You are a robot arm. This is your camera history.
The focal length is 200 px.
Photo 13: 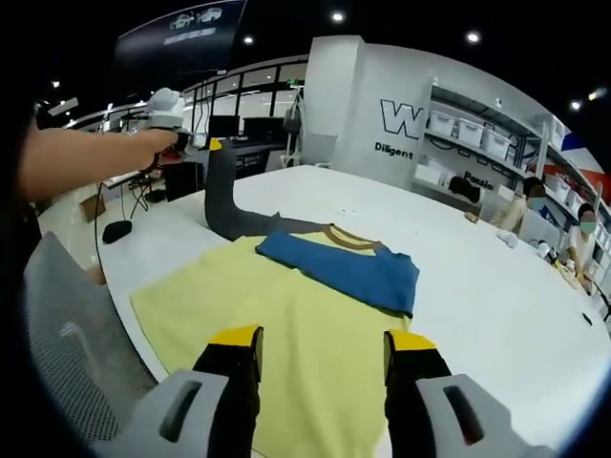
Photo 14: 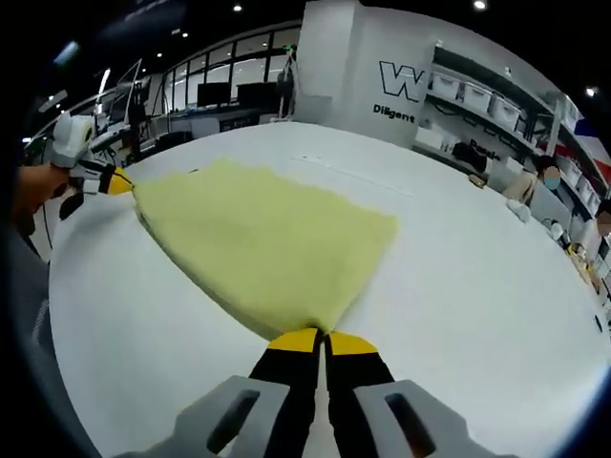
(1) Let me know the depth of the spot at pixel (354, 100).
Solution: 207cm
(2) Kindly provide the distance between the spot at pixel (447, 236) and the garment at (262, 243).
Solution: 27cm
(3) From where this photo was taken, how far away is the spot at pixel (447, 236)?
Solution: 27cm
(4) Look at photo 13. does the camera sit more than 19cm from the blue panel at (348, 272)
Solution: Yes
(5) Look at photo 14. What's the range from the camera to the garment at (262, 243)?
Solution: 19cm
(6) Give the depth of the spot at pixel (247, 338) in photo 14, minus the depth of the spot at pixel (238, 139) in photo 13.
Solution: -247cm
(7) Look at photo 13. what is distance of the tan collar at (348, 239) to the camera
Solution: 44cm
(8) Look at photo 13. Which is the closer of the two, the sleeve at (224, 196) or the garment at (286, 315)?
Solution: The garment
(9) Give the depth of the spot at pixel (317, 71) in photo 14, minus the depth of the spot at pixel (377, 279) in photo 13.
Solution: 144cm
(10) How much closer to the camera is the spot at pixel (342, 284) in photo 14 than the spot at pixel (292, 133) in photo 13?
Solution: 222cm
